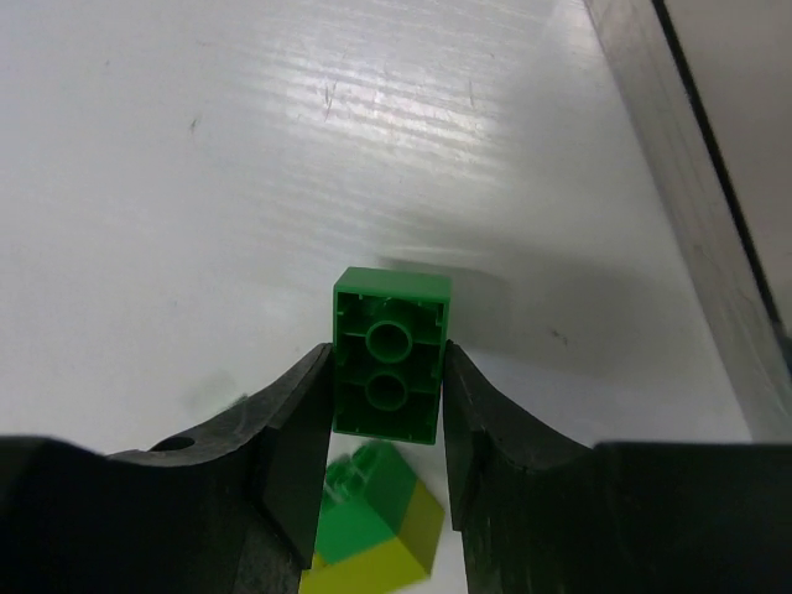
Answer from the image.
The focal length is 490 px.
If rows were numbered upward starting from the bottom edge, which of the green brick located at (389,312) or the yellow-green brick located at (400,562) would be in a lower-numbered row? the yellow-green brick
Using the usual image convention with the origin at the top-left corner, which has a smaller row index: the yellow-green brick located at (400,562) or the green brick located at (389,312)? the green brick
